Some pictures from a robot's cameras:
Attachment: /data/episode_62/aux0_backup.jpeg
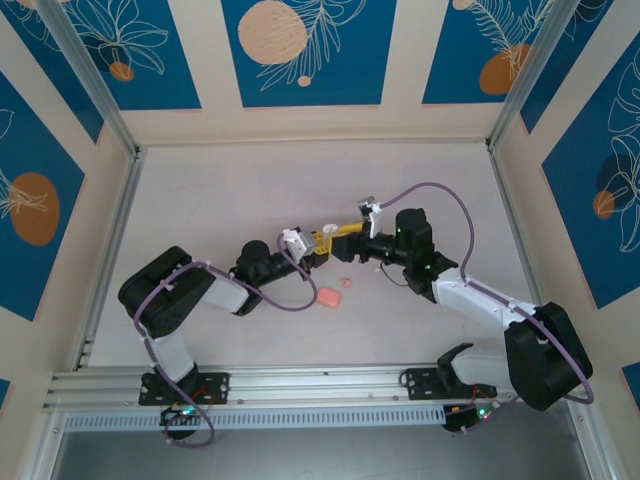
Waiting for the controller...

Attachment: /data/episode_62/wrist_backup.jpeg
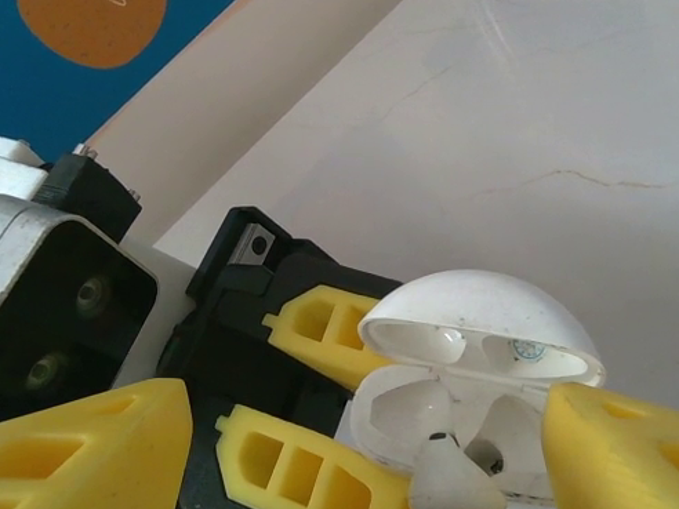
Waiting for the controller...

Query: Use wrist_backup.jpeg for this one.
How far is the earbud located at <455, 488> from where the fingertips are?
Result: 2.1cm
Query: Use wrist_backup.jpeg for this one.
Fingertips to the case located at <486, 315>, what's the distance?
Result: 2.7cm
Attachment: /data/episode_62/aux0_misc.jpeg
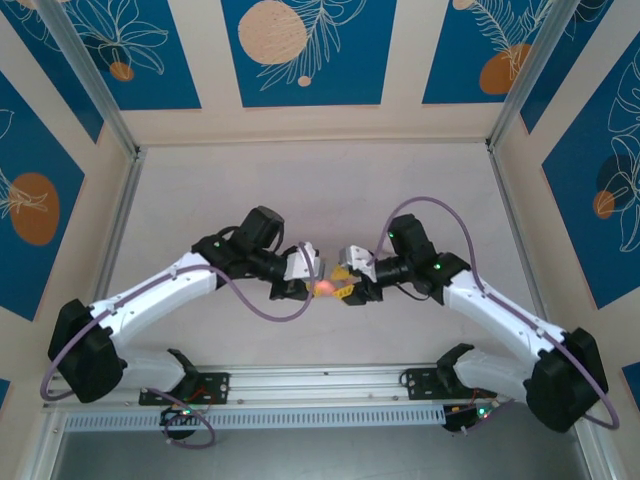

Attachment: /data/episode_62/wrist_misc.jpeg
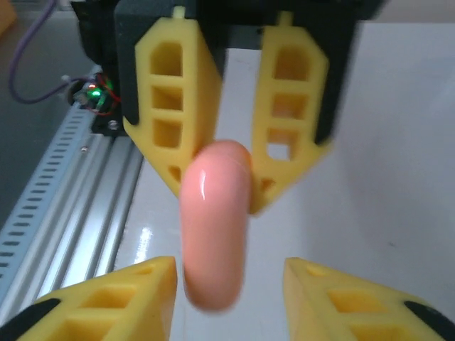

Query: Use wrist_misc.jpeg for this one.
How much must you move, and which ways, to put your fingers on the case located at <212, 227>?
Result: left: 0.5cm / up: 2.1cm / back: 0.4cm
